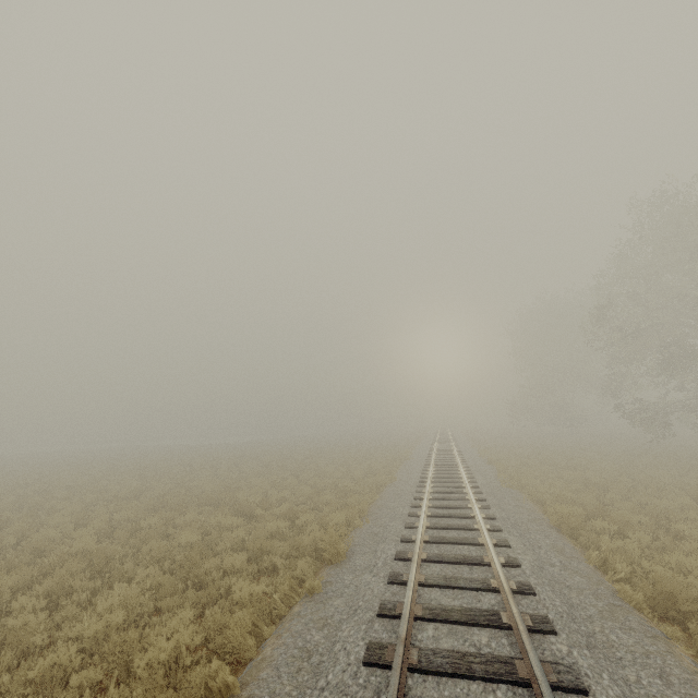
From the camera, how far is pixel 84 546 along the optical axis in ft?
31.2

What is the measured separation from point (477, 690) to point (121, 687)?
15.5ft

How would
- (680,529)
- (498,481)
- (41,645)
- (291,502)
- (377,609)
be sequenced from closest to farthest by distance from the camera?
(377,609), (41,645), (680,529), (291,502), (498,481)

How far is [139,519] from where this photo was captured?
41.5 feet

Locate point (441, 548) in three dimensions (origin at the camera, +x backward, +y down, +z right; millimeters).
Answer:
(-8008, 4567, 2115)

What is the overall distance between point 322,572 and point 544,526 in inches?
252

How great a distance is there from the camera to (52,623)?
6.50 metres

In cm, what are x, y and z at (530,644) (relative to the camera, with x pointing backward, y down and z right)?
(-428, 362, 223)

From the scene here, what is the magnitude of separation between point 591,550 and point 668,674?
493 centimetres

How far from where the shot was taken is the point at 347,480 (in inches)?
716

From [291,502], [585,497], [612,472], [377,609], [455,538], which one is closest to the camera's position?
[377,609]

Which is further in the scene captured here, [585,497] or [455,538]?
[585,497]

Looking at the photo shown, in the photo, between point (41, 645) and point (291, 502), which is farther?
point (291, 502)

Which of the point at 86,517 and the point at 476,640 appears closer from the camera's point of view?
the point at 476,640

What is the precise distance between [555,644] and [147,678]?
551 centimetres

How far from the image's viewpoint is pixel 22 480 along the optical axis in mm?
22078

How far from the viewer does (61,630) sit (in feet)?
20.5

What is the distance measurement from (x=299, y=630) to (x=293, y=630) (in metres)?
0.10

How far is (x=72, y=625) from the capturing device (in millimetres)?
6367
